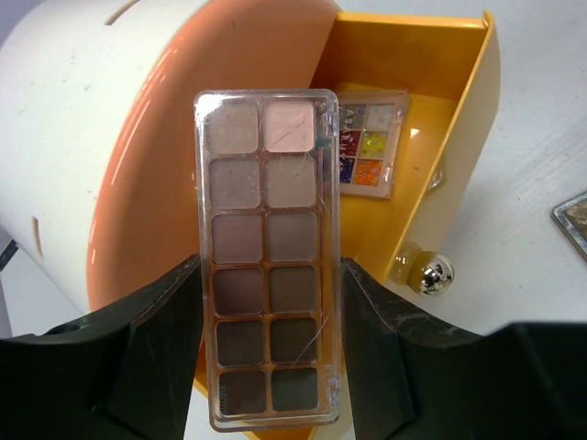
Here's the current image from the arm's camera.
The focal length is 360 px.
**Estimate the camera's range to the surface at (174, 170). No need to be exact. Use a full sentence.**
The distance between the camera and the surface at (174, 170) comes out to 14 centimeters.

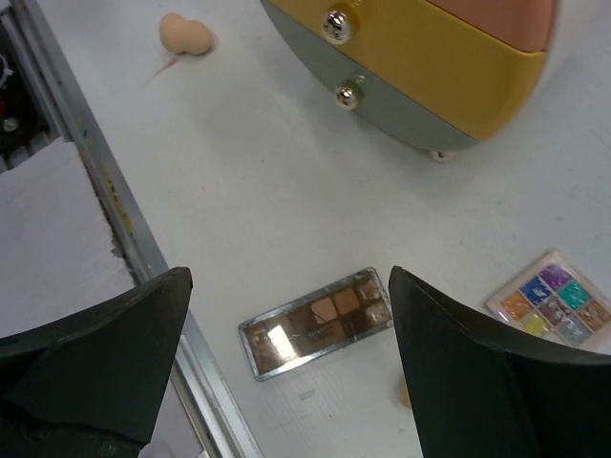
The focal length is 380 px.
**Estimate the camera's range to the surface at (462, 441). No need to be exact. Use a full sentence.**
The distance between the camera and the surface at (462, 441) comes out to 8 centimeters.

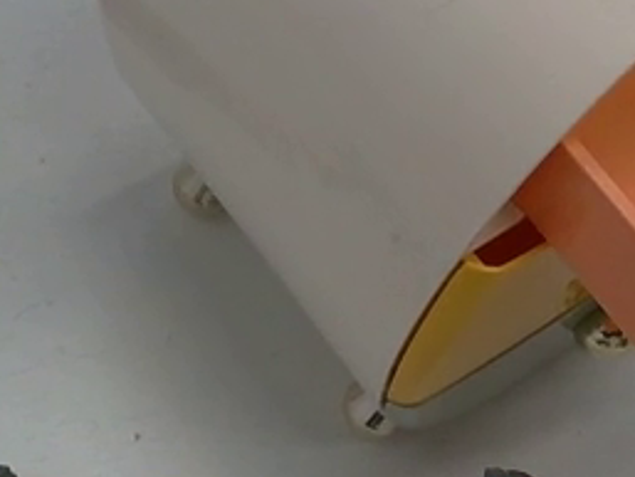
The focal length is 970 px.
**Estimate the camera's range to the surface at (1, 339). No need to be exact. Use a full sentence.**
The distance between the camera and the surface at (1, 339) comes out to 39 centimeters.

